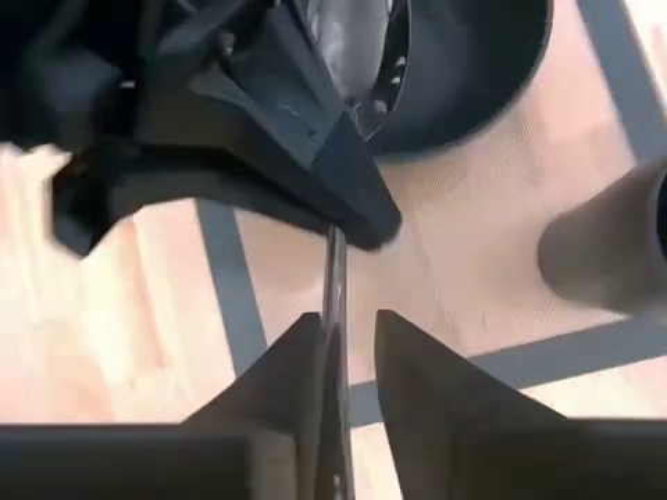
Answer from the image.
Prompt: Measure the sideways offset of the black bowl at pixel 480,39 from the jaws.
a. 0.091 m to the right
b. 0.091 m to the left
Response: a

Prompt: wrist camera: gripper needs up or down to point at the black bowl at pixel 480,39?
a. up
b. down
Response: a

